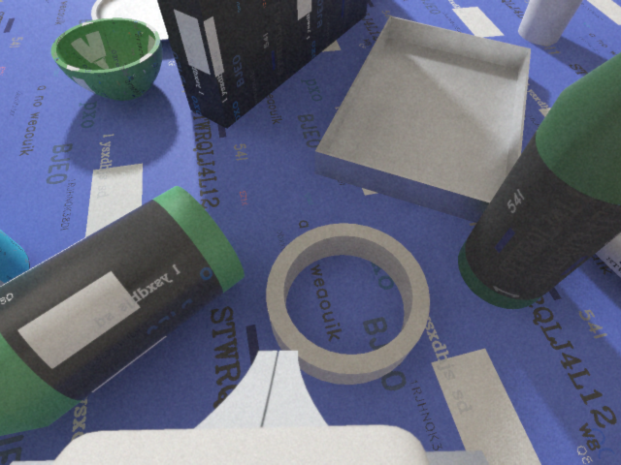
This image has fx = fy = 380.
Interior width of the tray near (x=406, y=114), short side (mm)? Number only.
146

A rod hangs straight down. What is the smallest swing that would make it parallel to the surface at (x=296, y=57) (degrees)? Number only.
0

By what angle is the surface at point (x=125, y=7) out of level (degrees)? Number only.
2

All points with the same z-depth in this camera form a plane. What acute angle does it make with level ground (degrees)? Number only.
34

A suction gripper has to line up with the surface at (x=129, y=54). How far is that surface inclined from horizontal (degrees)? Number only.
55

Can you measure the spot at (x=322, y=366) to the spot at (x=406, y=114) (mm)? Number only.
247

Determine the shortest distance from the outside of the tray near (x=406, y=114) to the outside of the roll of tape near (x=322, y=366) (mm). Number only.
52

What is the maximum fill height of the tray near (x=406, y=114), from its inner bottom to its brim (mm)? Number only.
22

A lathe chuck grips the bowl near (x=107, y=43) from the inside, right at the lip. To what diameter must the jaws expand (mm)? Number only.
77

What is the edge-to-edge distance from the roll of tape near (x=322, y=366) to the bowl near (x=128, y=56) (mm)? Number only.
203

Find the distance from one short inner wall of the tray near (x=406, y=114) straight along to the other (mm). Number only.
221

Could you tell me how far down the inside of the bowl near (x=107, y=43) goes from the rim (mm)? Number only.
38

